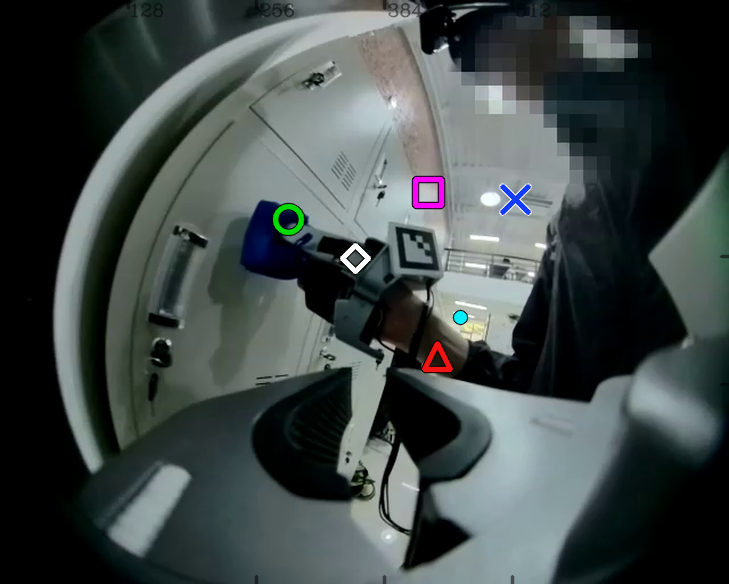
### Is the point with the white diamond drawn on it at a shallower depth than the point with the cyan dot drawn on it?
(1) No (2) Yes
2

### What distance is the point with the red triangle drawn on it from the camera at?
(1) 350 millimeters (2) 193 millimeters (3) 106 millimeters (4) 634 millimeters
2

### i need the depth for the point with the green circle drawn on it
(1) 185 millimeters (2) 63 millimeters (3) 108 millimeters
1

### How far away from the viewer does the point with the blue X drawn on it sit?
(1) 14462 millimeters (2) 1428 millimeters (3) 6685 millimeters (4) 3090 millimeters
4

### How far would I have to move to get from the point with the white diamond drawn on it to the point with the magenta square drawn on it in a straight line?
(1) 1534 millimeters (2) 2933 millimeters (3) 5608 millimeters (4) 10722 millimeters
2

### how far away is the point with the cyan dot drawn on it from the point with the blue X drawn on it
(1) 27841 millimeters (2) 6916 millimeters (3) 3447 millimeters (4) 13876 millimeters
3

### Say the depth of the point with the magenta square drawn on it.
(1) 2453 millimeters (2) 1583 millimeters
1

